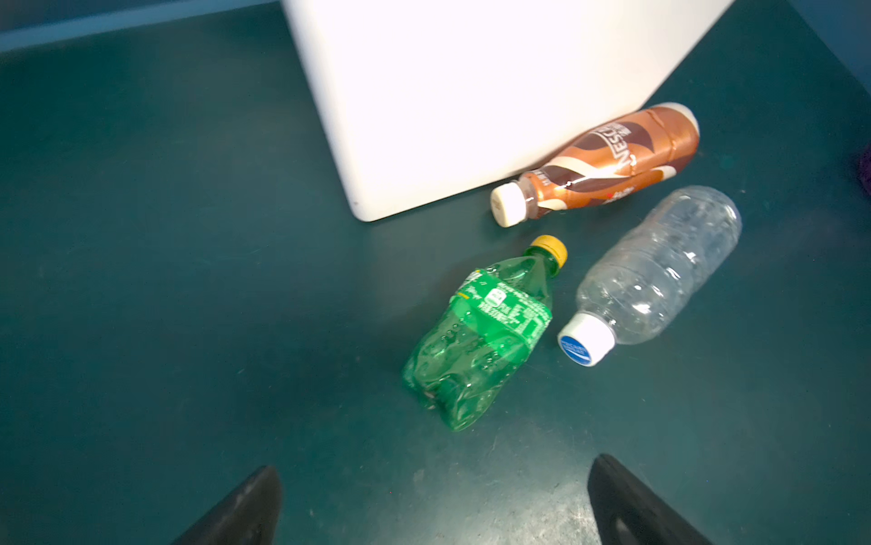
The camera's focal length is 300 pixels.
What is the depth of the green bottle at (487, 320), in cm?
20.3
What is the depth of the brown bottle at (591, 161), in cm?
22.6
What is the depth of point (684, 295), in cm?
21.2
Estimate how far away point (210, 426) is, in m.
0.212
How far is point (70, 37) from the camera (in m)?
0.279
